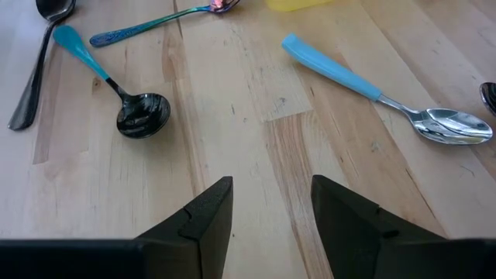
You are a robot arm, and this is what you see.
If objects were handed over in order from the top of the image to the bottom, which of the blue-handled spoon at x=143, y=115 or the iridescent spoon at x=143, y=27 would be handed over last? The blue-handled spoon.
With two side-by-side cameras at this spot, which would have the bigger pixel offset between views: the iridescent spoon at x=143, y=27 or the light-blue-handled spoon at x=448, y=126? The light-blue-handled spoon.
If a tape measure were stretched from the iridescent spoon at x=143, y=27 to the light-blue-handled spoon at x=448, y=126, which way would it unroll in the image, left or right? Right.
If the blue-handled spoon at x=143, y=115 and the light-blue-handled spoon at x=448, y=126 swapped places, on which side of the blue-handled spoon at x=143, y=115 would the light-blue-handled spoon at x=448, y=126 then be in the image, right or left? Left.
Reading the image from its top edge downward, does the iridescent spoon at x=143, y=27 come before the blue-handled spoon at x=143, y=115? Yes.
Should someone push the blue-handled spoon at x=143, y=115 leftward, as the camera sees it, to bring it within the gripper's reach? No.
